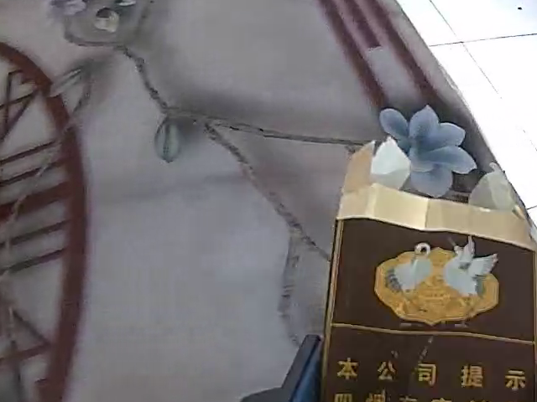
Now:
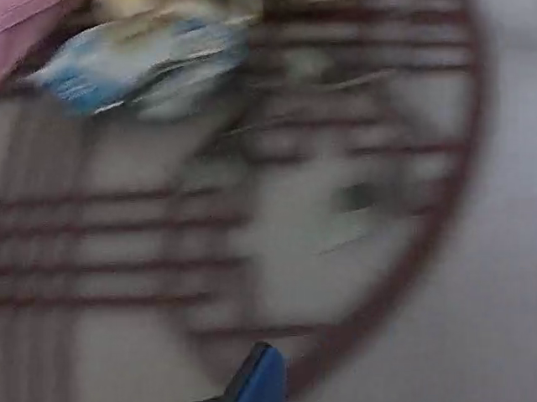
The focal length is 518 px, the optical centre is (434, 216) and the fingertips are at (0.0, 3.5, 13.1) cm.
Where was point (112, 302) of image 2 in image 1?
out of view
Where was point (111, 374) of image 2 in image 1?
out of view
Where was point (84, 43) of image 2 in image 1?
out of view
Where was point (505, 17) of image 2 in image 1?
[105, 172]
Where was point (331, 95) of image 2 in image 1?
out of view
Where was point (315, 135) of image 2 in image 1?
out of view
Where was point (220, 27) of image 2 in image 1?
out of view
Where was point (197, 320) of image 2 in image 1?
out of view
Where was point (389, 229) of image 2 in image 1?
out of view
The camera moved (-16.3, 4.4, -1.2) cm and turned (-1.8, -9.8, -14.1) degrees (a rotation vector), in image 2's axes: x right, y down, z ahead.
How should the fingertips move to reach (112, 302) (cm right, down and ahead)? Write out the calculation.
Same point in image 1: out of view, so can't triangulate
Depth by eye ~ 17.0 cm
Right of the camera ~ -12.4 cm
Down from the camera ~ 3.3 cm
From the fingertips = (right, down, depth) - fingertips = (-12.4, 3.3, 17.0) - (0.0, 3.5, 13.1) = (-12.4, -0.2, 3.9) cm
Between the fingers? no
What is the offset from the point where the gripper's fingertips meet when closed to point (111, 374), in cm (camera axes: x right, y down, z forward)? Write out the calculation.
Same point in image 1: out of view, so can't triangulate
Depth by eye ~ 15.8 cm
Right of the camera ~ -12.0 cm
Down from the camera ~ 5.9 cm
From the fingertips = (right, down, depth) - fingertips = (-12.0, 5.9, 15.8) - (0.0, 3.5, 13.1) = (-12.0, 2.4, 2.7) cm
Between the fingers? no
